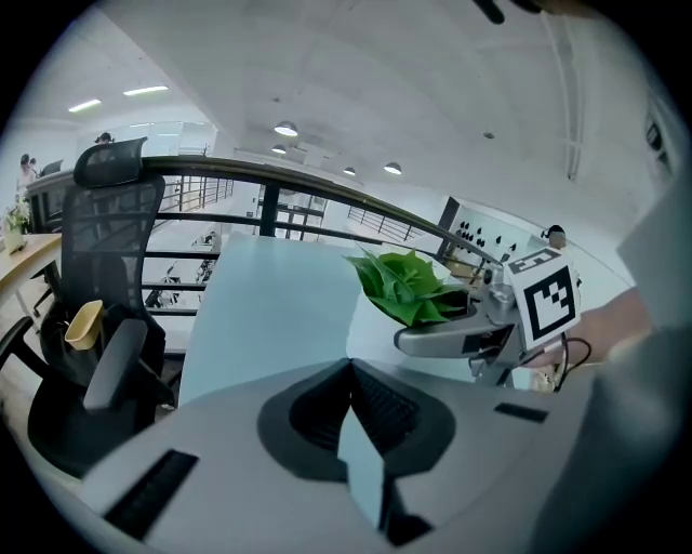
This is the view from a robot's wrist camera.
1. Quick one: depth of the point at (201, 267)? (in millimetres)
3434 mm.
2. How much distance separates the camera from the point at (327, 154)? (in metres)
5.592 m.
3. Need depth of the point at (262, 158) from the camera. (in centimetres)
529.1 cm.
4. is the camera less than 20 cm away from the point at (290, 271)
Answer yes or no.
No.
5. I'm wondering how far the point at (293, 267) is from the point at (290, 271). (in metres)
0.023 m.
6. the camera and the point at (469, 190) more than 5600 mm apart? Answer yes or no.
No.
